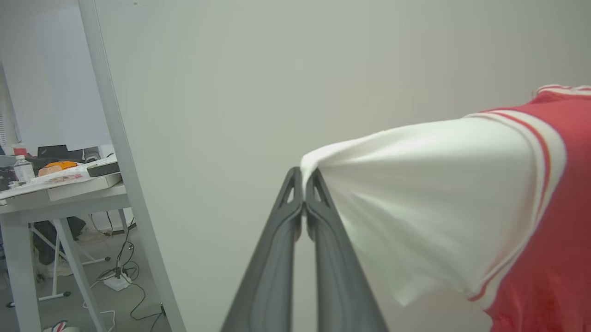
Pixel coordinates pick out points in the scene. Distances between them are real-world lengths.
distance from pixel (223, 292) to pixel (427, 103) is roughly 39 cm
The distance between the camera and pixel (427, 103) comes out to 29 cm.
The camera is separated from pixel (185, 52) by 28 cm.
Depth comparison of pixel (444, 40) and pixel (223, 292): the farther is pixel (223, 292).
The actual distance between pixel (444, 40) and pixel (185, 52) is close to 32 cm.
The depth at pixel (239, 173) is 30 cm.
Looking at pixel (48, 233) and pixel (138, 65), the camera sits closer to pixel (138, 65).
